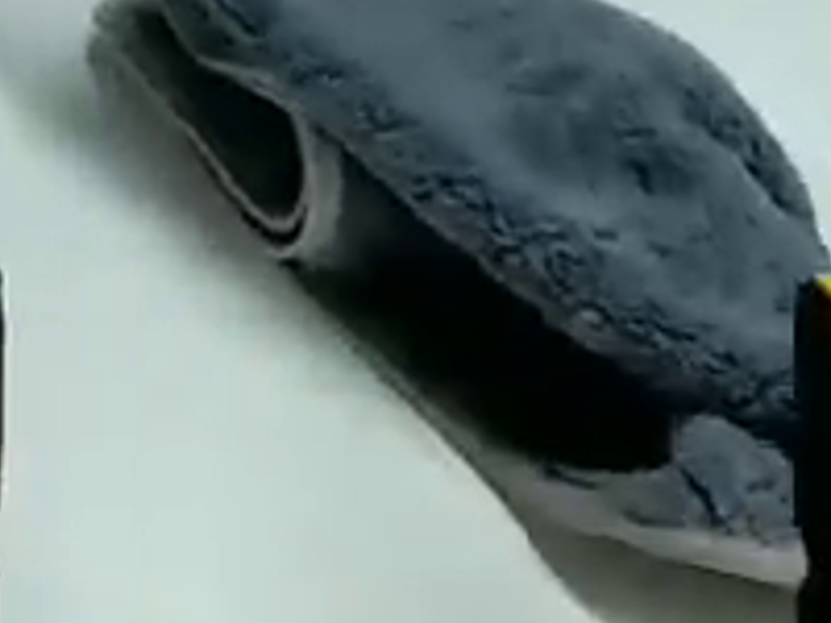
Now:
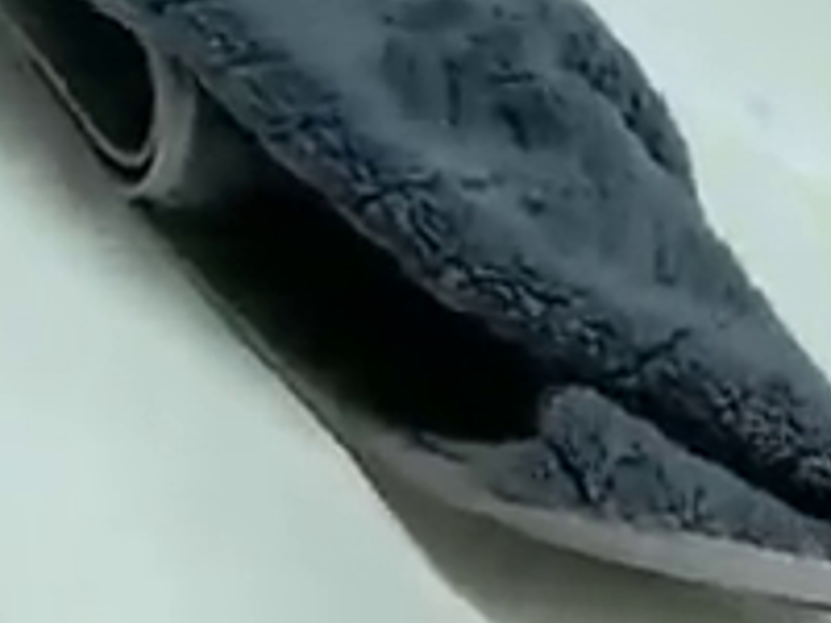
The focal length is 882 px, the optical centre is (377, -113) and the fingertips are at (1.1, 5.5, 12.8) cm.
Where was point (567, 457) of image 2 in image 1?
[696, 480]
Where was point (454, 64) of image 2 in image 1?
[580, 123]
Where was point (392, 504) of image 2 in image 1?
[530, 533]
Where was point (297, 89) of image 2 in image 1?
[435, 151]
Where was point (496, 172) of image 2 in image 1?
[624, 220]
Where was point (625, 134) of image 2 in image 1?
[746, 181]
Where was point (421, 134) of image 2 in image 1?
[554, 188]
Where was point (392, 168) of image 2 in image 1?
[528, 219]
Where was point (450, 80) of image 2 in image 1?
[577, 138]
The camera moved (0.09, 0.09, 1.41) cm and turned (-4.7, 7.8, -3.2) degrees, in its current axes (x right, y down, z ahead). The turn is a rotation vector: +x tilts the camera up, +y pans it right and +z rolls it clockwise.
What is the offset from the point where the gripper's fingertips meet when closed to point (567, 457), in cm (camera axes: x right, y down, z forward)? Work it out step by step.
In image 1: (696, 480)
Lens distortion: too large to triangulate
Estimated depth ≈ 13.0 cm
Right of the camera ≈ 3.4 cm
Down from the camera ≈ 10.1 cm
From the fingertips = (right, down, depth) − fingertips = (3.4, 10.1, 13.0) − (1.1, 5.5, 12.8) = (2.3, 4.6, 0.2) cm
Between the fingers? no
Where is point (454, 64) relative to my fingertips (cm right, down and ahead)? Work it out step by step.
In image 1: (580, 123)
Lens distortion: too large to triangulate
Estimated depth ≈ 19.8 cm
Right of the camera = (x − centre x) × depth ÷ focal length = (454 − 377) × 19.8 ÷ 882 = 1.7 cm
Down from the camera = (y − centre y) × depth ÷ focal length = (64 − (-113)) × 19.8 ÷ 882 = 4.0 cm
From the fingertips = (right, down, depth) − fingertips = (1.7, 4.0, 19.8) − (1.1, 5.5, 12.8) = (0.6, -1.5, 7.0) cm
Between the fingers? no
